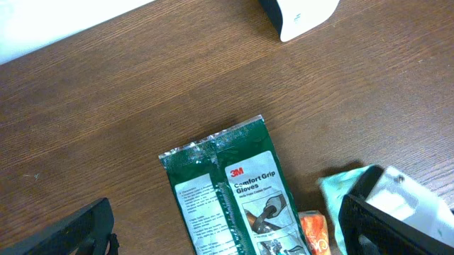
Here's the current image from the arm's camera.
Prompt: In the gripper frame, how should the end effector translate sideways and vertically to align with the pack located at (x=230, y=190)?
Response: Right 0.004 meters / down 0.115 meters.

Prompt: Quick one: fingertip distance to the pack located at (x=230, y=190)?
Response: 0.184 meters.

